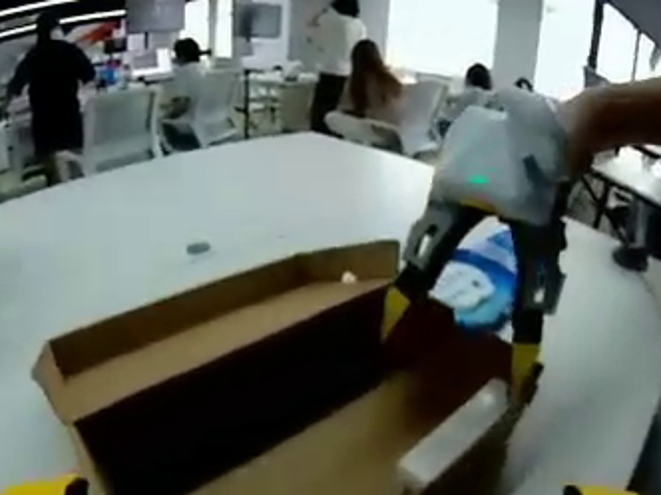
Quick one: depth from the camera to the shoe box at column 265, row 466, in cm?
I'd say 28.8 cm.
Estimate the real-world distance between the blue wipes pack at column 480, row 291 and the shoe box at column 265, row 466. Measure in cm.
They're about 31.7 cm apart.
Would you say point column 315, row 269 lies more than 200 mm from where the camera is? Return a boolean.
true
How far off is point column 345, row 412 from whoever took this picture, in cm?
About 34.3 cm from the camera.
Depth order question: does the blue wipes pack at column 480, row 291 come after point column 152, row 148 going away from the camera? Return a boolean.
false
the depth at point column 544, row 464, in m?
Point column 544, row 464 sits about 0.291 m away.
